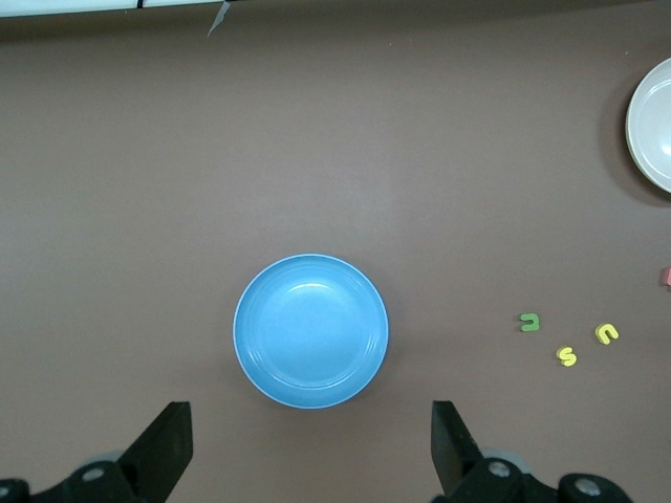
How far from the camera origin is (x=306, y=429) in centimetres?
54.1

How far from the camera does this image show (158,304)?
0.544m

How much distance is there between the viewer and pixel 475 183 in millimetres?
556

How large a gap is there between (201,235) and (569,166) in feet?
1.687

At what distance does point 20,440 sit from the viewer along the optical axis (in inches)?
21.03

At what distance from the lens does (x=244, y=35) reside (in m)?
0.558

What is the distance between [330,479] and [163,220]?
0.414 metres

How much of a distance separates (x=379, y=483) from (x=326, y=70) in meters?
0.565

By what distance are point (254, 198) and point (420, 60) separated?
0.300 meters

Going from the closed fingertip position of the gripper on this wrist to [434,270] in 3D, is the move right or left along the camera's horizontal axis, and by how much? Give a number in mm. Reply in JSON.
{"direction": "right", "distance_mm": 140}

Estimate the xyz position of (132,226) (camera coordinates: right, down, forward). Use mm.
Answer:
(-279, -39, 547)

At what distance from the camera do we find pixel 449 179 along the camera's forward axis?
0.556m

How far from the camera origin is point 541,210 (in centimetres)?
55.6

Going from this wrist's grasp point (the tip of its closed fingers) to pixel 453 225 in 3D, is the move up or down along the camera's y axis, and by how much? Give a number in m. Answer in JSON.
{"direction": "up", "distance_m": 0.103}

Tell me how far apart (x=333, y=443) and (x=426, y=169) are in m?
0.391

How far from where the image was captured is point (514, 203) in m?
0.556

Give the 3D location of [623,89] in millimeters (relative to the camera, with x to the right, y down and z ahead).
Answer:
(398, -233, 563)

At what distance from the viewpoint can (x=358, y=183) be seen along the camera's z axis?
55.4 cm

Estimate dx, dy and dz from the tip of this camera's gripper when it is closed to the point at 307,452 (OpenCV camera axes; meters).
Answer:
(-0.031, 0.200, 0.376)

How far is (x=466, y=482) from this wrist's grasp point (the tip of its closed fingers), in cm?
7.7

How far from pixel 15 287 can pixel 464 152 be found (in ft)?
2.087

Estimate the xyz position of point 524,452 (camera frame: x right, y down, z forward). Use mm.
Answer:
(251, 266, 545)
